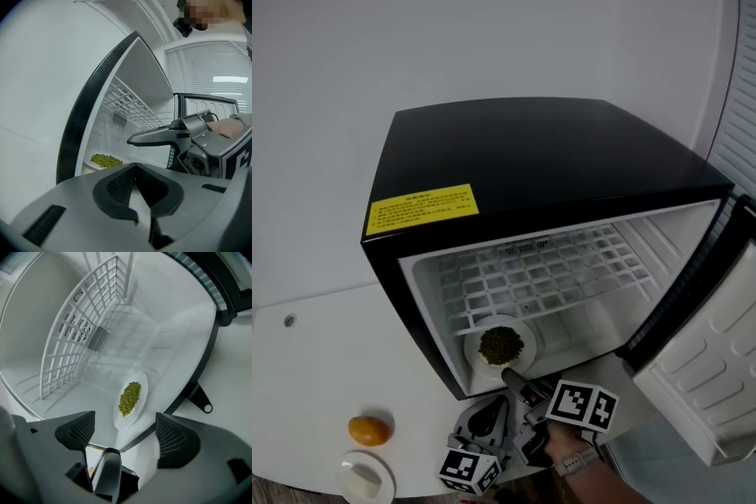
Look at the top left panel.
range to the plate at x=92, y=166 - 13 cm.
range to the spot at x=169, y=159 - 31 cm.
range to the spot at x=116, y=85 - 18 cm.
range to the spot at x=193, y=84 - 45 cm.
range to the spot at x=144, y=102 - 49 cm.
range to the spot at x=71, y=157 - 7 cm.
